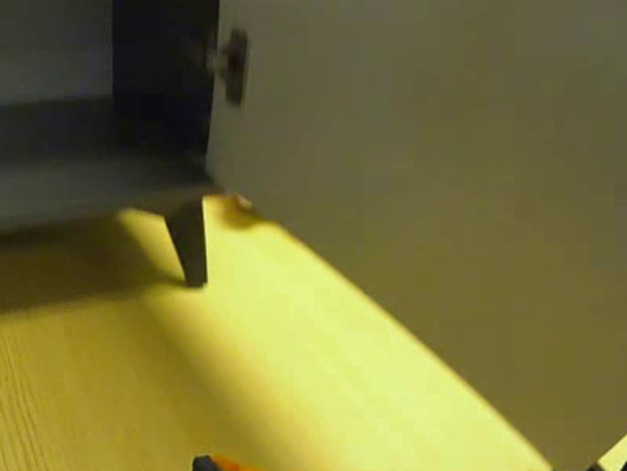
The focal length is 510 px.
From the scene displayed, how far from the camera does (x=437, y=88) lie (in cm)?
23.0

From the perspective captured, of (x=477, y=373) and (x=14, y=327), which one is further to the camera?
(x=14, y=327)

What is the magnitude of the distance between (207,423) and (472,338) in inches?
7.33

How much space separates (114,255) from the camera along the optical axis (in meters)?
0.448

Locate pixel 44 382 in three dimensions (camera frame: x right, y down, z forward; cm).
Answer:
(-17.6, 11.9, 29.4)

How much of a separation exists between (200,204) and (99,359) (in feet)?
0.539

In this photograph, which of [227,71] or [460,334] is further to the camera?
[227,71]

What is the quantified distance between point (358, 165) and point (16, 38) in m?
0.436

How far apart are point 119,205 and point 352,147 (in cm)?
16.8

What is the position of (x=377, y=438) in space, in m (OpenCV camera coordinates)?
(0.062, 0.162, 0.346)

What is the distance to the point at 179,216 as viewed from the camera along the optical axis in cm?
40.0

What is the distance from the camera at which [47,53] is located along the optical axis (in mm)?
484

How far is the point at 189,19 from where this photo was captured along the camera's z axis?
371 mm

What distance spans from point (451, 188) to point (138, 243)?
0.344 meters

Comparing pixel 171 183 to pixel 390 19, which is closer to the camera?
pixel 390 19

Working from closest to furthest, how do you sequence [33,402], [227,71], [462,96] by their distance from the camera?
1. [462,96]
2. [33,402]
3. [227,71]

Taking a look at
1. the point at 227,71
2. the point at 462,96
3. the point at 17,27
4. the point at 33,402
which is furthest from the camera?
the point at 17,27

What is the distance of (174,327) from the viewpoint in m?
0.387

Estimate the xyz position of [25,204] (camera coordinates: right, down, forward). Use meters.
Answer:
(-0.185, -0.024, 0.284)

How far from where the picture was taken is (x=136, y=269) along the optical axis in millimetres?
440

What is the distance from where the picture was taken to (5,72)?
1.504 feet

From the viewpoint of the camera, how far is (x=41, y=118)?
1.463 feet

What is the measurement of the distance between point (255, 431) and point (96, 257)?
9.70 inches
